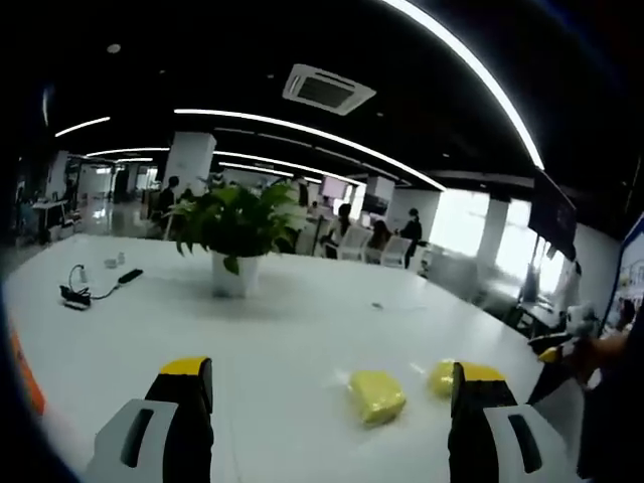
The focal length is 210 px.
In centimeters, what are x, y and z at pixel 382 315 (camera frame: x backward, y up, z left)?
(-67.4, -17.1, -16.4)

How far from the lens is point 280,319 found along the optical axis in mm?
514

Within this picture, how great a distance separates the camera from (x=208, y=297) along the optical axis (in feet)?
1.67

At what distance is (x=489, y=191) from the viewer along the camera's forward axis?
12.903ft

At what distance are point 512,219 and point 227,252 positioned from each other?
530.1 centimetres

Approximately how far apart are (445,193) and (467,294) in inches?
182.64

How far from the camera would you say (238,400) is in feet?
0.82

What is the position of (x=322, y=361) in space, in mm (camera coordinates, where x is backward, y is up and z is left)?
(-398, -198, 21)

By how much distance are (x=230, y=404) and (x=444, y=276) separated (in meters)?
1.79

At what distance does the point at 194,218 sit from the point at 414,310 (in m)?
0.78

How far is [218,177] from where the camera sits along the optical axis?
3.54 metres

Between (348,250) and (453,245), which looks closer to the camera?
(348,250)

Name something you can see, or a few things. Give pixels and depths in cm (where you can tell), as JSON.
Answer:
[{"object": "black cable", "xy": [84, 292]}, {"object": "white pot", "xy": [229, 275], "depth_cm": 51.6}]

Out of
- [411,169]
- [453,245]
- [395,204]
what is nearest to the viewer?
[411,169]

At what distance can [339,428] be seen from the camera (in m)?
0.25

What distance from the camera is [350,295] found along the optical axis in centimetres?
78.6

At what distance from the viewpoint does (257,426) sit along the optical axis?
8.51 inches

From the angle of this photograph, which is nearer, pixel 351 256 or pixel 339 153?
pixel 351 256
